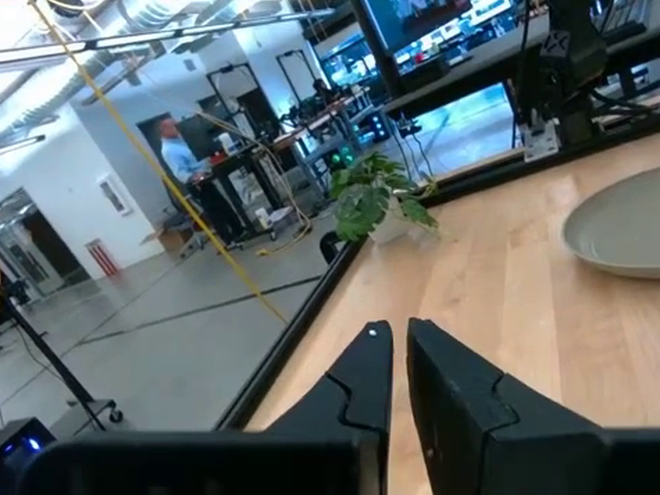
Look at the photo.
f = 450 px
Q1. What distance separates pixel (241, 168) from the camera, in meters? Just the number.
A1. 4.74

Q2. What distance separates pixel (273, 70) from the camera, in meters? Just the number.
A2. 5.05

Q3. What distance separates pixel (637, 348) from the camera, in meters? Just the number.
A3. 0.30

